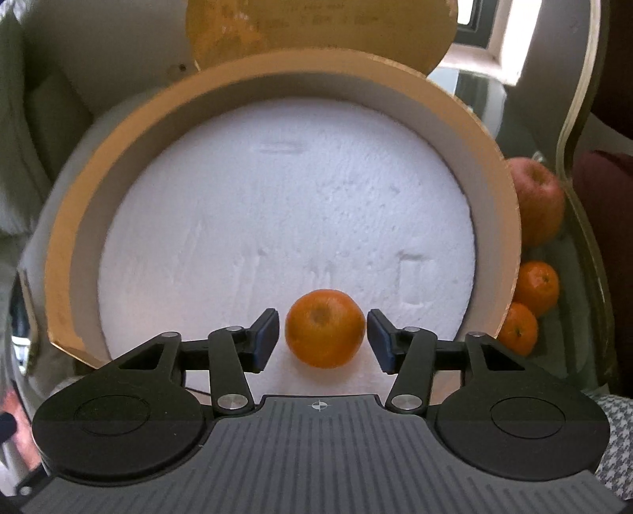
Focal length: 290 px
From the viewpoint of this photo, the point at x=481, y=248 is 0.203 metres away.
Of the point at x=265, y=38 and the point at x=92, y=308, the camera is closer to the point at x=92, y=308.
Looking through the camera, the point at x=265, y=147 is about 0.272 metres away.
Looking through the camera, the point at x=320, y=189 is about 0.245 metres away.
